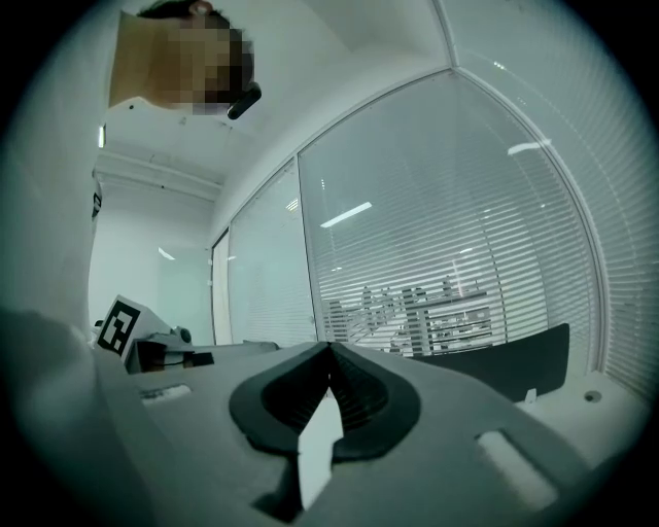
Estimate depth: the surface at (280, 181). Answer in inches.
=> 46.0 in
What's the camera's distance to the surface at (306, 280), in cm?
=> 84.9 cm
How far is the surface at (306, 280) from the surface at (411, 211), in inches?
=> 24.4 in
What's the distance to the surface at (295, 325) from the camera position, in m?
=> 0.863 m
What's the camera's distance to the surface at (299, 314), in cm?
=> 85.5 cm
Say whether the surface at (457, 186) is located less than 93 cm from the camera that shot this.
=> yes
